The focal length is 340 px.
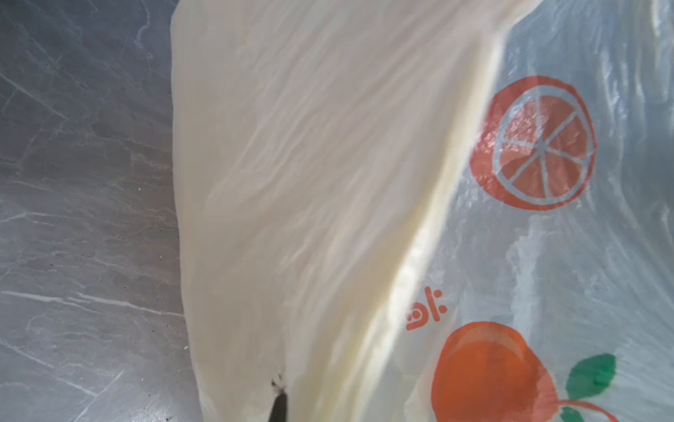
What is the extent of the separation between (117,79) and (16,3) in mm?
73

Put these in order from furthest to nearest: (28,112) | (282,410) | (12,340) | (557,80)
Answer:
(28,112) > (12,340) > (557,80) > (282,410)

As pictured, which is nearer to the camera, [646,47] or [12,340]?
[646,47]

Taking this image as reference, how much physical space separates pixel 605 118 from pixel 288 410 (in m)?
0.17

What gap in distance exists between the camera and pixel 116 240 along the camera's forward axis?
0.780 feet

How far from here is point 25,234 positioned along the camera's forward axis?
0.20 metres

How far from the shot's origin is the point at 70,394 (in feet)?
0.68

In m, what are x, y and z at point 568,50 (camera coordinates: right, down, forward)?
(0.093, -0.061, 0.154)

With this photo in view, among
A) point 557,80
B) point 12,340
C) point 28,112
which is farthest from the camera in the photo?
point 28,112

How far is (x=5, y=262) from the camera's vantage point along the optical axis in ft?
0.64

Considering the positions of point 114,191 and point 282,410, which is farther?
point 114,191

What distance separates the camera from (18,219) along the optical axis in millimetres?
201

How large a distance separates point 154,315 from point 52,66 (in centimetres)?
18.4

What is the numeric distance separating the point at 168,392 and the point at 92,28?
0.27 metres

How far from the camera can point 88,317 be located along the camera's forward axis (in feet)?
0.72

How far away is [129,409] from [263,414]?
0.688 ft

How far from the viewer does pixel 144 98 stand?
26.5 centimetres

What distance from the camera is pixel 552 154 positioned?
16.4cm

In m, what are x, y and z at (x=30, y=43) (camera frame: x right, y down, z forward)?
(-0.213, -0.109, 0.217)

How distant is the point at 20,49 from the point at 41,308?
165 mm

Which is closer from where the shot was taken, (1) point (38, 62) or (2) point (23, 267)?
(2) point (23, 267)

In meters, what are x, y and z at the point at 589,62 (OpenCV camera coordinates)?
(0.102, -0.057, 0.157)

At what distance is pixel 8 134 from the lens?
20.3 centimetres
